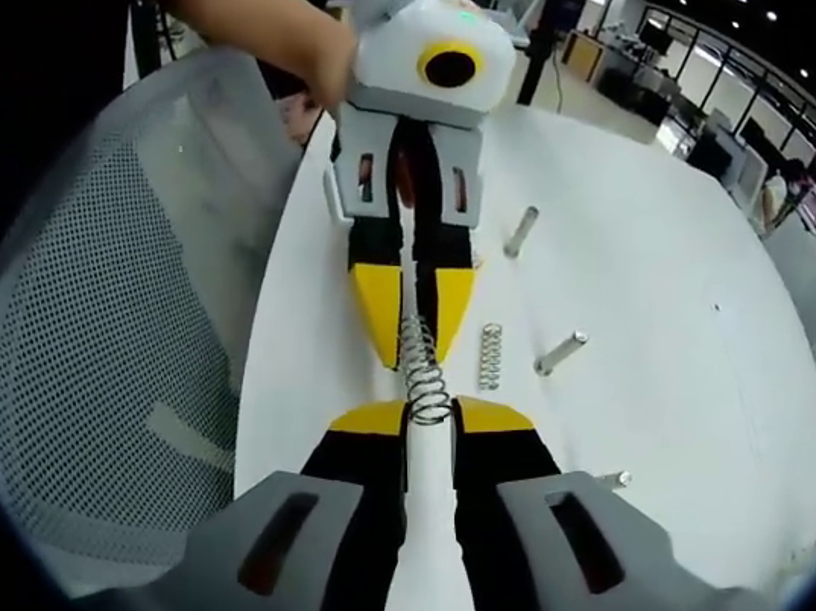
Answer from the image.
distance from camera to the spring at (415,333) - 15 cm
